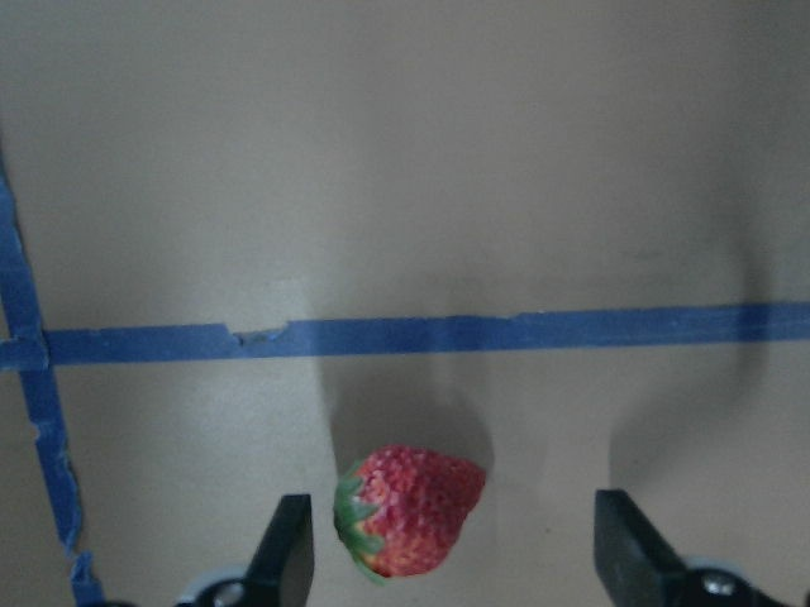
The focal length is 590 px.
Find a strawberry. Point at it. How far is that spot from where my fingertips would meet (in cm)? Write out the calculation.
Where the fingertips would meet: at (451, 516), depth: about 16.0 cm
Strawberry: at (403, 500), depth: about 13.7 cm
Forward = object depth - fingertip depth = 13.7 - 16.0 = -2.3 cm
Right of the fingertips: about -1.3 cm
Down from the fingertips: about -1.2 cm
Total distance = sqrt(forward^2 + right^2 + down^2) = sqrt((-2.3)^2 + (-1.3)^2 + (-1.2)^2) = 2.9 cm
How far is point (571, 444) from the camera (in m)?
0.157
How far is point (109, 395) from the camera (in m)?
0.159
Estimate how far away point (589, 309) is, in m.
0.147
